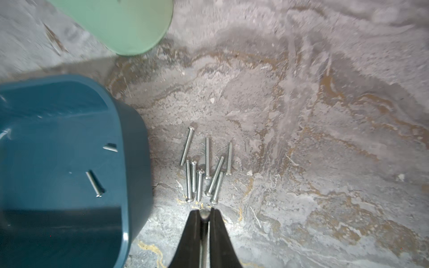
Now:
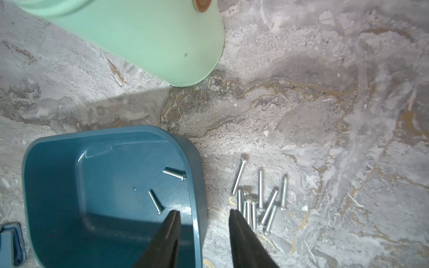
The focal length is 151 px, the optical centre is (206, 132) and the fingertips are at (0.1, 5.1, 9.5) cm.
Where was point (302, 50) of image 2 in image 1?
[242, 22]
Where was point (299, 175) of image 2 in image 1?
[243, 140]
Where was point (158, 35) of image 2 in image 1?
out of view
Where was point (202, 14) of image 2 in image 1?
out of view
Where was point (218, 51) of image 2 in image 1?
[165, 17]
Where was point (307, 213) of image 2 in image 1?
[252, 178]
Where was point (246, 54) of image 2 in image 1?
[193, 24]
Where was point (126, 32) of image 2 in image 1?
out of view
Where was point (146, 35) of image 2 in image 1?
out of view
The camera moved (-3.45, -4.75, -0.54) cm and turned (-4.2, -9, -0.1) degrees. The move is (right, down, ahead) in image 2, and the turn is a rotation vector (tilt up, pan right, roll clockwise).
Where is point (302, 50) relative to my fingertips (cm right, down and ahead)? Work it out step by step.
Same point in image 1: (242, 22)
Lens distortion: small
Without the rotation = (242, 22) rotated by (4.2, 9, 0.1) degrees = (272, -3)
Disparity in y = -3 − 50 = -53 px
Pixels from centre = -3 − 132 = -135 px
Depth = (focal length × move down − pixels from centre × move ahead) / disparity = (151 × (-4.75) − (-135) × (-0.54)) / (-53) = (-717.25 − 72.9) / (-53) = -790.15 / (-53) = 14.9 cm
Right of the camera ≈ 9.6 cm
Down from the camera ≈ -7.6 cm
From the fingertips = (right, down, depth) − fingertips = (9.6, -7.6, 14.9) − (0.1, 5.1, 9.5) = (9.5, -12.7, 5.4) cm
Between the fingers? no
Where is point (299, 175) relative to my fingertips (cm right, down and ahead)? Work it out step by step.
Same point in image 1: (243, 140)
Lens distortion: small
Without the rotation = (243, 140) rotated by (4.2, 9, 0.1) degrees = (269, 129)
Disparity in y = 129 − 175 = -46 px
Pixels from centre = 129 − 132 = -3 px
Depth = (focal length × move down − pixels from centre × move ahead) / disparity = (151 × (-4.75) − (-3) × (-0.54)) / (-46) = (-717.25 − 1.62) / (-46) = -718.87 / (-46) = 15.6 cm
Right of the camera ≈ 9.7 cm
Down from the camera ≈ 4.2 cm
From the fingertips = (right, down, depth) − fingertips = (9.7, 4.2, 15.6) − (0.1, 5.1, 9.5) = (9.6, -0.9, 6.1) cm
Between the fingers? no
